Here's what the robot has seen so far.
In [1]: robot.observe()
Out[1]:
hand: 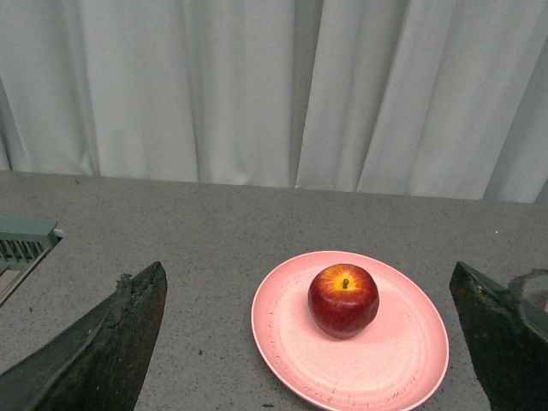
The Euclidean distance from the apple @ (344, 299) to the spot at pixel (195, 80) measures 18.0 in.
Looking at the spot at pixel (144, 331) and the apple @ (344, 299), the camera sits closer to the spot at pixel (144, 331).
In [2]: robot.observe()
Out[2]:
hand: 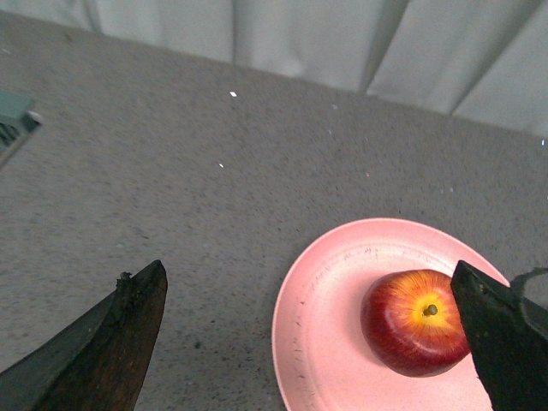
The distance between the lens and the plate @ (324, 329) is 11.2 in.
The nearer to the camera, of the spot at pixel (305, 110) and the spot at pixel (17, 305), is the spot at pixel (17, 305).
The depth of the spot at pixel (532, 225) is 15.1 in.
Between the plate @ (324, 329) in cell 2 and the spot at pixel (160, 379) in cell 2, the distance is 5.3 in.
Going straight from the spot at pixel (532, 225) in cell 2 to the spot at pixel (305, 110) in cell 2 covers 11.9 in.
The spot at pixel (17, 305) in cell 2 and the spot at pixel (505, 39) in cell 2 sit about 22.3 in from each other.
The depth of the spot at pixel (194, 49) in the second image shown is 19.5 in.
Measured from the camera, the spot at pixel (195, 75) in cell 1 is 23.6 in away.
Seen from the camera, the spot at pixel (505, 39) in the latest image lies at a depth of 15.5 in.
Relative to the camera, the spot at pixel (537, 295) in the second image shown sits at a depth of 13.1 in.
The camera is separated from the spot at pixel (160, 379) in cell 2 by 10.1 in.
